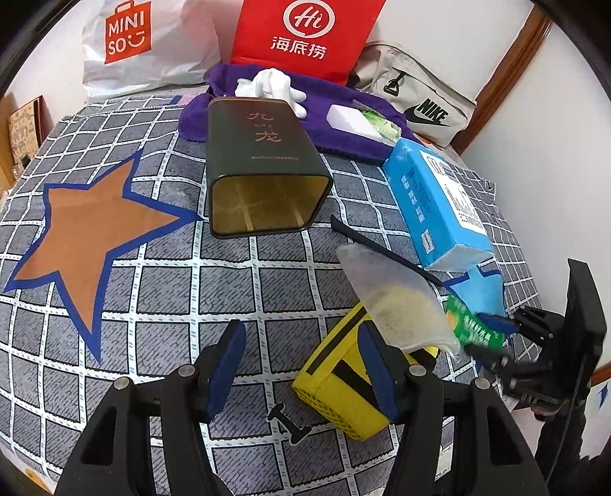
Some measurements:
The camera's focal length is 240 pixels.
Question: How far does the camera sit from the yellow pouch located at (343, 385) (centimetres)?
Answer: 12.4 centimetres

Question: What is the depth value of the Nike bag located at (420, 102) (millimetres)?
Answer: 365 millimetres

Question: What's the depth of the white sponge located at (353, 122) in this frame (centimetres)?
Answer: 26.8 centimetres

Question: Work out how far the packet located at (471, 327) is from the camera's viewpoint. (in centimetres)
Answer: 19.0 centimetres

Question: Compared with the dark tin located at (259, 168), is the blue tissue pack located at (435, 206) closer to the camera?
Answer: Nope

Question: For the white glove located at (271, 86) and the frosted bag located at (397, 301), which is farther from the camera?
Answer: The white glove

